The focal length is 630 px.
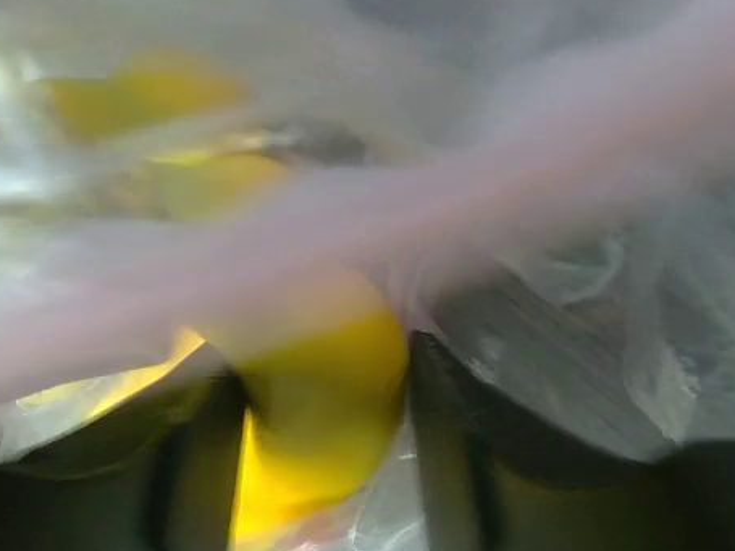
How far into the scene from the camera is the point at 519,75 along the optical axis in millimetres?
137

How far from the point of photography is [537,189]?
0.141 metres

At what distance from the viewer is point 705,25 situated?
0.116 m

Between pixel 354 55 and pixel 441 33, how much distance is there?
0.085 ft

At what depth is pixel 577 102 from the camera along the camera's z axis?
132mm

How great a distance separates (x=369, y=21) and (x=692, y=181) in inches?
3.27

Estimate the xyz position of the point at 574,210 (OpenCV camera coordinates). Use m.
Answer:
(0.044, -0.014, 0.137)

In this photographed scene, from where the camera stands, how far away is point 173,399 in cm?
9.9

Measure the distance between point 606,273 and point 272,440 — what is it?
0.079 metres

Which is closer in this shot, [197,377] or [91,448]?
[91,448]

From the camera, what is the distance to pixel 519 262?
146mm

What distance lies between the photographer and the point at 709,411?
129 mm

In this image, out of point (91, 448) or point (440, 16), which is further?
point (440, 16)

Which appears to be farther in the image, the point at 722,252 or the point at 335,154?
the point at 335,154

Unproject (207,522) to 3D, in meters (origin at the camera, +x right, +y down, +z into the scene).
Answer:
(-0.027, 0.041, 0.104)

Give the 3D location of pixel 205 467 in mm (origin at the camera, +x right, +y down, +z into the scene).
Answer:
(-26, 31, 102)

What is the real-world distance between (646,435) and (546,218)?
5.1 cm

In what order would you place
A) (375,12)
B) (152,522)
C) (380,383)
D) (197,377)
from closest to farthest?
1. (152,522)
2. (197,377)
3. (380,383)
4. (375,12)

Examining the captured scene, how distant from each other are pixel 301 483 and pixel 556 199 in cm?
8.3

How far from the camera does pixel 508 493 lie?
68 millimetres

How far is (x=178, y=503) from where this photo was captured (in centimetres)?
8.5

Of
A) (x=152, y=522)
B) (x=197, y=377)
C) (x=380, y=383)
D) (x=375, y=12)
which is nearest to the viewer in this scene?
(x=152, y=522)

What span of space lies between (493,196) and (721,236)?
4.7 centimetres
